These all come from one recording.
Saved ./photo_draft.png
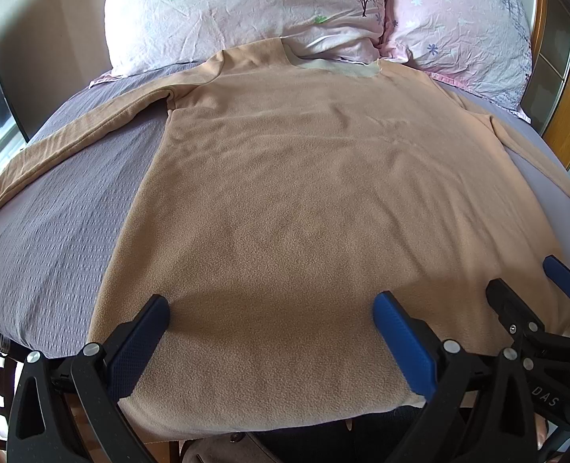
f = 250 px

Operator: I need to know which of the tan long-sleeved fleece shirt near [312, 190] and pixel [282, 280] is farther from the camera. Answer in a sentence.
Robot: Comparing the tan long-sleeved fleece shirt near [312, 190] with pixel [282, 280], the object at greater depth is the tan long-sleeved fleece shirt near [312, 190].
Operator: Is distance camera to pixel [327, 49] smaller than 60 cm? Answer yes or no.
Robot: yes
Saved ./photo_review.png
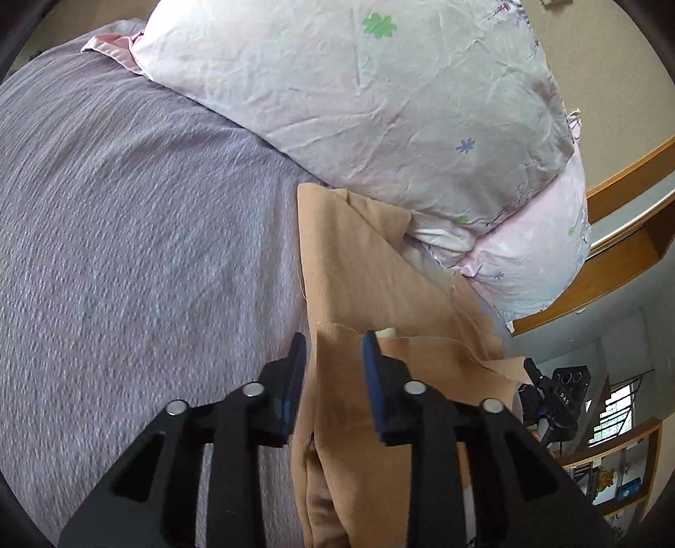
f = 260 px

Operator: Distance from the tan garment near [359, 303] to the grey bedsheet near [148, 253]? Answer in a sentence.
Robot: A straight line from the grey bedsheet near [148, 253] to the tan garment near [359, 303] would be 14.3 cm long.
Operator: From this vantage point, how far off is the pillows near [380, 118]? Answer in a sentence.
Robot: Looking through the camera, the pillows near [380, 118] are about 17.6 cm away.
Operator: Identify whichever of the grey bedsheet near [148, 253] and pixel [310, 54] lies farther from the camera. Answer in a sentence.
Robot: Between the grey bedsheet near [148, 253] and pixel [310, 54], the object deeper in the scene is pixel [310, 54].
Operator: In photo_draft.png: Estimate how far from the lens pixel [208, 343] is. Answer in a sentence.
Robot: The distance from the camera to pixel [208, 343] comes out to 10.0 cm.
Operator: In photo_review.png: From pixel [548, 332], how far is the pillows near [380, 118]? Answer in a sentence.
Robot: The actual distance between pixel [548, 332] and the pillows near [380, 118] is close to 228.5 cm.
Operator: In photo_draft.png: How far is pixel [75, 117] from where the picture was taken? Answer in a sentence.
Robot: The estimated depth of pixel [75, 117] from the camera is 25.1 cm.
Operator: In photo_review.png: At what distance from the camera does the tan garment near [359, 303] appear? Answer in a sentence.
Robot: Looking through the camera, the tan garment near [359, 303] is about 18.8 cm away.
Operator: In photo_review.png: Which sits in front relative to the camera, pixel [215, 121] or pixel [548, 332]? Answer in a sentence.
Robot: Between pixel [548, 332] and pixel [215, 121], the nearer to the camera turns out to be pixel [215, 121].
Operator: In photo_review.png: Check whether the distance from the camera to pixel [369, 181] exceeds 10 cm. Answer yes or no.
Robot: yes
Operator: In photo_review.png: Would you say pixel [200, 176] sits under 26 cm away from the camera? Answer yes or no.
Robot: yes
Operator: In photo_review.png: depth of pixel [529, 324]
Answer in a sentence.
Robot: From the lens, pixel [529, 324] is about 149.7 cm away.
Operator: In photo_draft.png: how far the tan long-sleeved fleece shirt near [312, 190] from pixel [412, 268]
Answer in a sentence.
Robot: The distance from the tan long-sleeved fleece shirt near [312, 190] to pixel [412, 268] is 7.9 cm.
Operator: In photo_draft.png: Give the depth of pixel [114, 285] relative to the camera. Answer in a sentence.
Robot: Pixel [114, 285] appears at a camera distance of 10.4 cm.
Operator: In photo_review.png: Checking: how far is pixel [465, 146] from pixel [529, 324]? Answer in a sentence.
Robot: A string stretched from pixel [465, 146] to pixel [529, 324] would measure 189.2 cm.
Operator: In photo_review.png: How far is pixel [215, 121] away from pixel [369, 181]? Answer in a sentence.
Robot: Pixel [215, 121] and pixel [369, 181] sit about 15.0 cm from each other.
